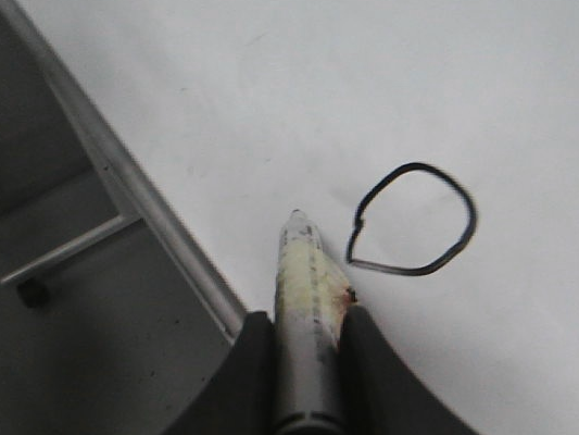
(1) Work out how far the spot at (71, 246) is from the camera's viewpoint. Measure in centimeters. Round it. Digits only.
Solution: 129
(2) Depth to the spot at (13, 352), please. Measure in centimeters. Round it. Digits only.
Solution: 121
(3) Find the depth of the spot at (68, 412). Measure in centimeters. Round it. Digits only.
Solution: 114
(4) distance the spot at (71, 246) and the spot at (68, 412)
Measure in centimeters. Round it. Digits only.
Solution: 37
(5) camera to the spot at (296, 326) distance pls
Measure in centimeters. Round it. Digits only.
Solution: 12
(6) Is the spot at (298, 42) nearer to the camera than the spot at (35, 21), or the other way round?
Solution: spot at (298, 42)
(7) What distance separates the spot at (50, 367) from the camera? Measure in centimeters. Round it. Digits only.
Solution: 119
